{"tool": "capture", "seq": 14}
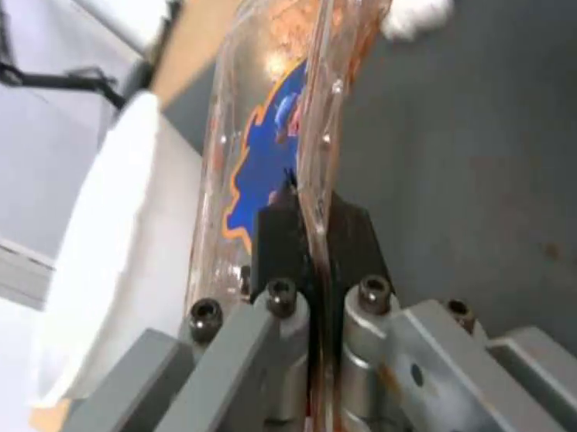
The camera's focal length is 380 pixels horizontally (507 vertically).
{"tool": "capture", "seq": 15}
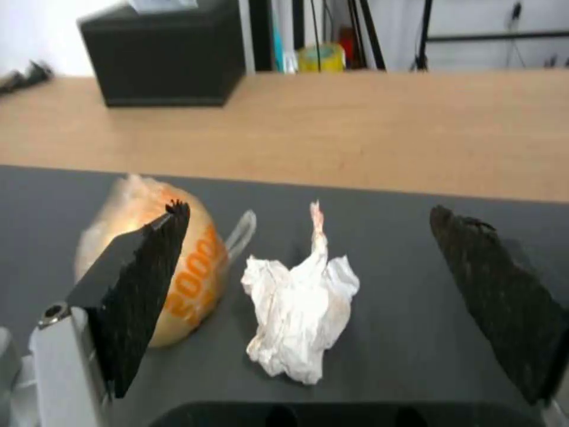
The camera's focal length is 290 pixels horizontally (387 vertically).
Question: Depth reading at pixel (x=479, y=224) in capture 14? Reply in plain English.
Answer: The camera is separated from pixel (x=479, y=224) in capture 14 by 192 mm.

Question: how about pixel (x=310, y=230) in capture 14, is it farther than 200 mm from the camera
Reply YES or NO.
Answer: NO.

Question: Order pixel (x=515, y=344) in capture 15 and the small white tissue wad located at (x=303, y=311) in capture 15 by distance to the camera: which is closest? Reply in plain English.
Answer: Pixel (x=515, y=344) in capture 15 and the small white tissue wad located at (x=303, y=311) in capture 15 differ in depth, and the closer of them is pixel (x=515, y=344) in capture 15.

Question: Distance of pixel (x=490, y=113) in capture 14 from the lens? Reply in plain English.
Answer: Pixel (x=490, y=113) in capture 14 lies at roughly 203 mm from the camera.

